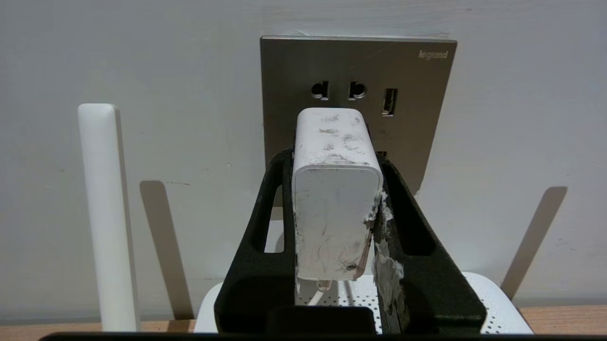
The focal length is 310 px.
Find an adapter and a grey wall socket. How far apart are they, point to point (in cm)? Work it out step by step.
Adapter: at (337, 189), depth ≈ 8.6 cm
Grey wall socket: at (355, 76), depth ≈ 12.9 cm
Gap in the image plane ≈ 4.7 cm
Depth gap = 12.9 − 8.6 = 4.3 cm
Total distance = √(gap in the image plane² + depth gap²) = √(4.7² + 4.3²) = 6.4 cm
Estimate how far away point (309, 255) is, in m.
0.10
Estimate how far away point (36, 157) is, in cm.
16.2
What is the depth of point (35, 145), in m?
0.16
